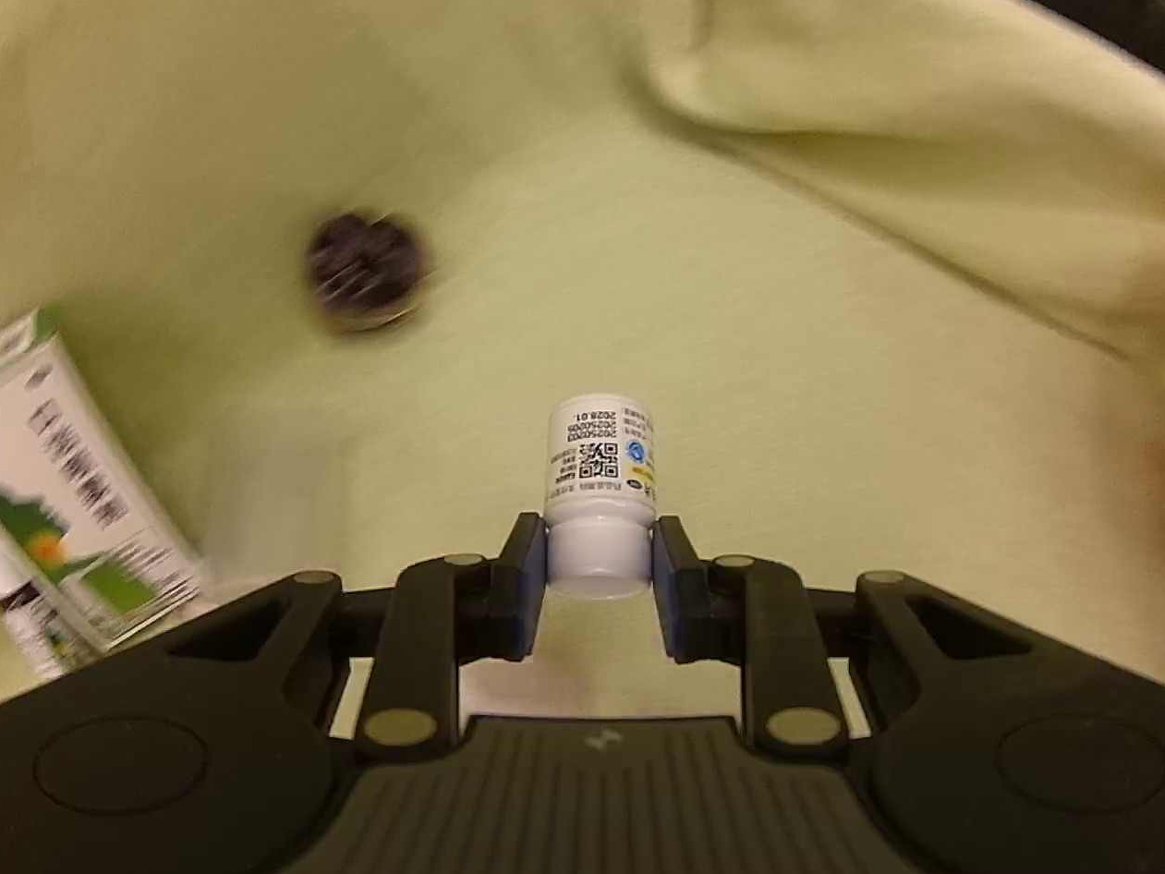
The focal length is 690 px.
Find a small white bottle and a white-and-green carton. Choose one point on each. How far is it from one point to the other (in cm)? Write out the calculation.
Small white bottle: pixel (599, 487), depth ≈ 12.3 cm
White-and-green carton: pixel (131, 558), depth ≈ 17.4 cm
Gap across the image ≈ 15.6 cm
Depth gap = 17.4 - 12.3 = 5.1 cm
Distance = sqrt(gap across the image^2 + depth gap^2) = sqrt(15.6^2 + 5.1^2) = 16.4 cm
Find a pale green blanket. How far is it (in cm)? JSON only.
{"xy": [183, 20], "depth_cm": 16.3}
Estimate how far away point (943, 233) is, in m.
0.357
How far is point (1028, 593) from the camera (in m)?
0.217
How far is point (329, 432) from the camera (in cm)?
25.1
